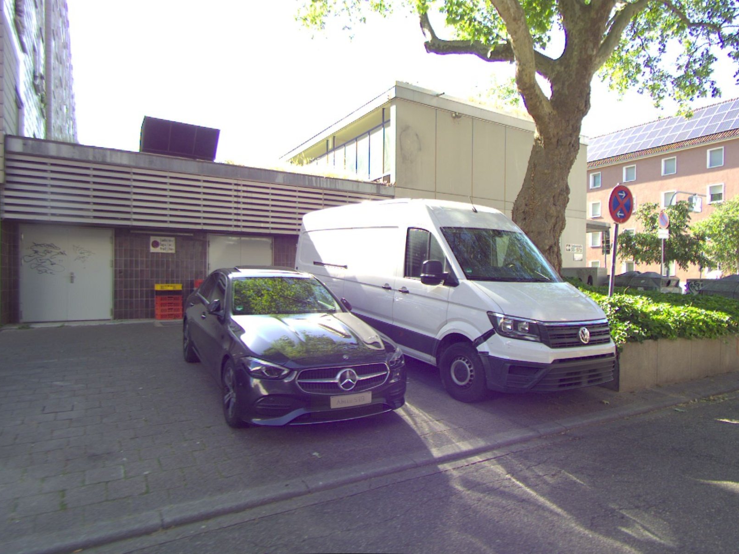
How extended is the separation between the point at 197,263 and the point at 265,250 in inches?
77.1

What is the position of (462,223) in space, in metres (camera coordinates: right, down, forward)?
(1.27, -0.71, 6.26)

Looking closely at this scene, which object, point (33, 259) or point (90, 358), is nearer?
point (90, 358)

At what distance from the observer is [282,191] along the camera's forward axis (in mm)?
12589

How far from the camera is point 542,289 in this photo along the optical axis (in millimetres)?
5520

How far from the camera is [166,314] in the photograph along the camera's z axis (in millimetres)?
11584

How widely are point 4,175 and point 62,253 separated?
2.01 metres

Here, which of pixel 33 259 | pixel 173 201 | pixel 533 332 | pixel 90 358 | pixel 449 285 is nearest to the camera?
pixel 533 332

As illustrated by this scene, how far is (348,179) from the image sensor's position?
1361cm

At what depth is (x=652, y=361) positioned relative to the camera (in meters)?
6.81

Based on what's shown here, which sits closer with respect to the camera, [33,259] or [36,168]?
[36,168]

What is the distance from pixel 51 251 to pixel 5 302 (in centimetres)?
142

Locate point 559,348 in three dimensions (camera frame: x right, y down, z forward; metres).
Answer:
(2.06, 0.75, 5.01)

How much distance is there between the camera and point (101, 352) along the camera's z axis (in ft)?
22.9

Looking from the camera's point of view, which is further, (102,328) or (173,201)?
(173,201)

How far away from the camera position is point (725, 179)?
3642cm

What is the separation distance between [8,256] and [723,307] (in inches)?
580

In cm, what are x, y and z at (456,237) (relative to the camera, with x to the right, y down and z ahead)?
(114, -50, 604)

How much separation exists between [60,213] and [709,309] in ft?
44.4

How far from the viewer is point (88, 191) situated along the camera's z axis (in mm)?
10085

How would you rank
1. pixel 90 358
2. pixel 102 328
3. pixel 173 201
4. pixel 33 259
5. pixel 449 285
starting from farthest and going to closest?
pixel 173 201, pixel 33 259, pixel 102 328, pixel 90 358, pixel 449 285

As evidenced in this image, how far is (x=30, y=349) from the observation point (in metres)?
7.08

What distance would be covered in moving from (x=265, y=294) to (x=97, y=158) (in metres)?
5.95
